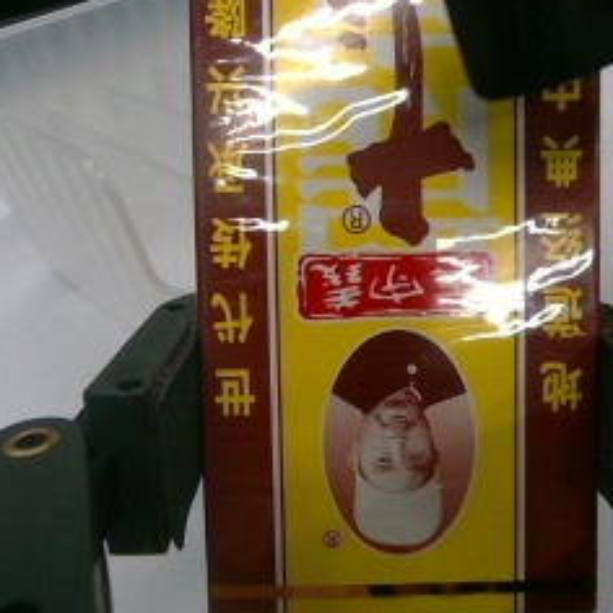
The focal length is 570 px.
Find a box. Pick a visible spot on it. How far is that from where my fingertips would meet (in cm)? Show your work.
Where the fingertips would meet: at (380, 339), depth ≈ 11.4 cm
Box: at (398, 214), depth ≈ 7.5 cm
Forward = object depth − fingertip depth = 7.5 − 11.4 = -3.9 cm
Right of the fingertips ≈ -0.1 cm
Down from the fingertips ≈ -1.9 cm
Distance = √(forward² + right² + down²) = √((-3.9)² + (-0.1)² + (-1.9)²) = 4.3 cm
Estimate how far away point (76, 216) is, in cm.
17.5
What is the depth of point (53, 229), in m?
0.205
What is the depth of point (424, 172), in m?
0.075
